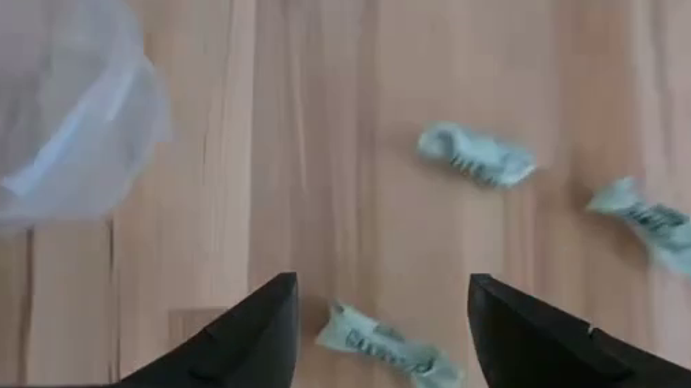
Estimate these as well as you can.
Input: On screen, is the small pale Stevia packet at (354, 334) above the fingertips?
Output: No.
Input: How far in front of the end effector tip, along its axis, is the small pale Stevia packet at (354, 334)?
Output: The remaining forward travel before the fingers are even with the small pale Stevia packet at (354, 334) is 4.8 centimetres.
